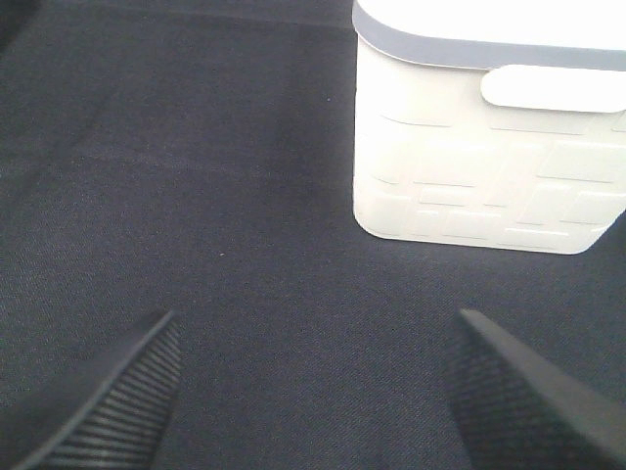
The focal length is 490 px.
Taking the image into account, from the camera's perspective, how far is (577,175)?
329 millimetres

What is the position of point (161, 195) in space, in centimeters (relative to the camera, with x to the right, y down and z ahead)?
(-13.8, -2.1, 44.9)

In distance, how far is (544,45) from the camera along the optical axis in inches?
9.81

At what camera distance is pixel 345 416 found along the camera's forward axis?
13.17 inches

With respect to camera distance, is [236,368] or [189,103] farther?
[189,103]

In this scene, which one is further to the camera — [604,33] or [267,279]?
[267,279]

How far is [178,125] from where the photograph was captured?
0.505 metres

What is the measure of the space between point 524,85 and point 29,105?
48.5 cm

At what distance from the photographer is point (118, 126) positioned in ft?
1.647

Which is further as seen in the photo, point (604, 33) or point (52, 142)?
point (52, 142)

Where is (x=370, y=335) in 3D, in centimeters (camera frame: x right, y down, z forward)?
(4.3, 8.9, 37.3)

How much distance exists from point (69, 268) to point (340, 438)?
24.9 cm

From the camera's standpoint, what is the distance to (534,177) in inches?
13.14

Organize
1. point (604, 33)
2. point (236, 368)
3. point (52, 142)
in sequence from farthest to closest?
1. point (52, 142)
2. point (236, 368)
3. point (604, 33)

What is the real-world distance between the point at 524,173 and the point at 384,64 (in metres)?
0.131

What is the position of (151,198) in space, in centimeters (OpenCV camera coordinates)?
(-14.7, -1.8, 44.6)

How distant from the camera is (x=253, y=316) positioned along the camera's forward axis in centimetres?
37.9

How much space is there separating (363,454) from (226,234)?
0.674ft

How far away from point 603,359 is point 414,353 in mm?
139

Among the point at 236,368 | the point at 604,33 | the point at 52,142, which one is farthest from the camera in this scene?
the point at 52,142

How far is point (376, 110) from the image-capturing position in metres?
0.305

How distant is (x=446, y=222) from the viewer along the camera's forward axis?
1.281 feet

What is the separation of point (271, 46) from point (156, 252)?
1.012ft
